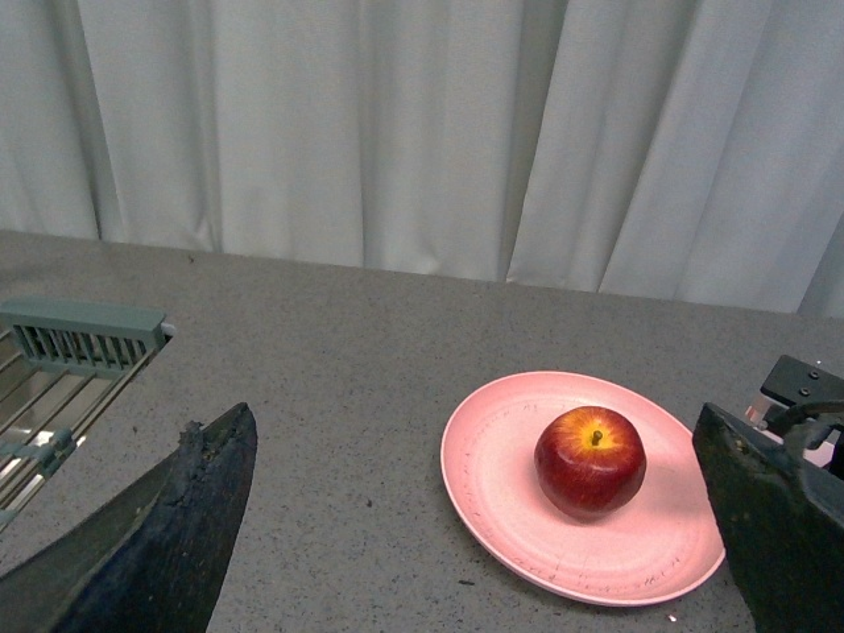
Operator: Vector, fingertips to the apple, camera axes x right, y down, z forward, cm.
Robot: (11.0, 7.9, 27.2)
